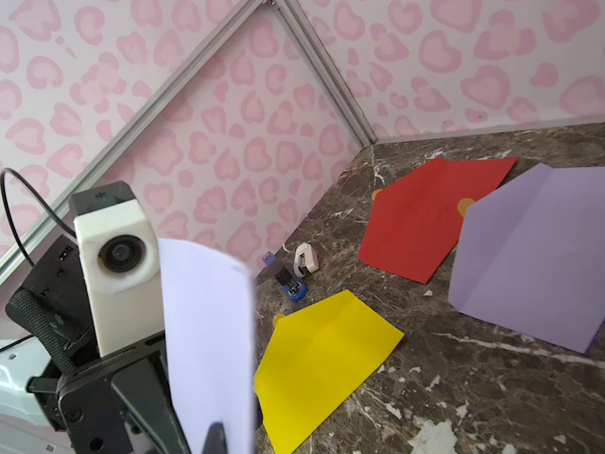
Q1. Tell me the distance between the yellow envelope located at 317,364 and the spot at pixel 578,453.
A1. The 3D distance between the yellow envelope located at 317,364 and the spot at pixel 578,453 comes to 27.1 cm.

Q2. Say whether the spot at pixel 418,448 sits closer to the lens than the yellow envelope located at 317,364 does. (yes/no)
A2. yes

Q3. Can you tell how far the spot at pixel 244,191 is from the camera?
A3. The depth of the spot at pixel 244,191 is 77.4 cm.

Q4. What's the distance from my viewpoint to the spot at pixel 578,453?
A4. The camera is separated from the spot at pixel 578,453 by 31.2 cm.

Q5. I need to know which of the spot at pixel 601,133 and the spot at pixel 143,387 is farther from the camera.
A5. Between the spot at pixel 601,133 and the spot at pixel 143,387, the more distant from the lens is the spot at pixel 601,133.

Q6. Need to know if the spot at pixel 547,51 is further from the camera than the spot at pixel 324,96. (yes/no)
A6. no

Q7. I'd like to know the distance between the spot at pixel 143,387 and the spot at pixel 244,191.
A7. The spot at pixel 143,387 and the spot at pixel 244,191 are 65.2 cm apart.

Q8. Let me check the distance from the spot at pixel 418,448 to the spot at pixel 601,133.
A8. The segment joining the spot at pixel 418,448 and the spot at pixel 601,133 has a length of 42.5 cm.

